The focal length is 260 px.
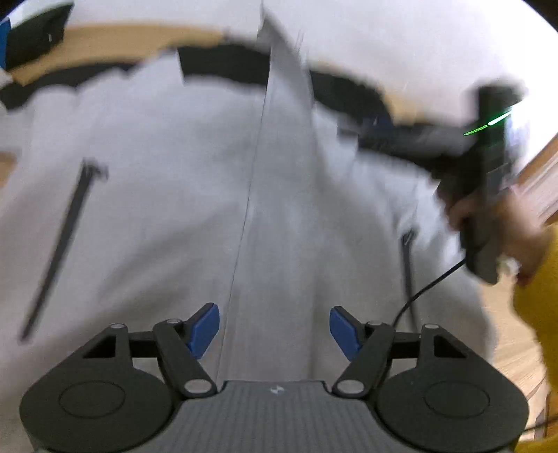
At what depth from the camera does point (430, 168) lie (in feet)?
0.463

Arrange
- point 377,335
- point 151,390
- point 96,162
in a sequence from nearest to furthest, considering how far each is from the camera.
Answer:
point 151,390 → point 377,335 → point 96,162

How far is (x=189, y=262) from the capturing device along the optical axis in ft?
0.611

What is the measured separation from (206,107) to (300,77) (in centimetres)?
13.5

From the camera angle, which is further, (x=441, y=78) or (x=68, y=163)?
(x=441, y=78)

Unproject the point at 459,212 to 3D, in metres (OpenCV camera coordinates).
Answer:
(0.137, -0.024, 0.160)

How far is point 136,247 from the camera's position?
17.3 cm

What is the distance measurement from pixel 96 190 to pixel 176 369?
7.50 inches

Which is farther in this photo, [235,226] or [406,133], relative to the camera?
[235,226]

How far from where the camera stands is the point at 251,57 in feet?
0.992

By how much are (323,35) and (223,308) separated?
67.6 centimetres

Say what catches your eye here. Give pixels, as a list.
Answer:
- light grey jacket [167, 194]
- wooden table [115, 38]
- black cable [440, 278]

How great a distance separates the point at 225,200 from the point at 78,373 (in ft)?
0.591

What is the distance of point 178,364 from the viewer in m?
0.067

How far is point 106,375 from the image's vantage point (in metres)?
0.054

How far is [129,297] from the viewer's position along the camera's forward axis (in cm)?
15.8

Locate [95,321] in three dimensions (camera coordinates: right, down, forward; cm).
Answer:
(-12.6, 5.3, 14.0)

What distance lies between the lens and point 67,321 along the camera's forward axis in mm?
131
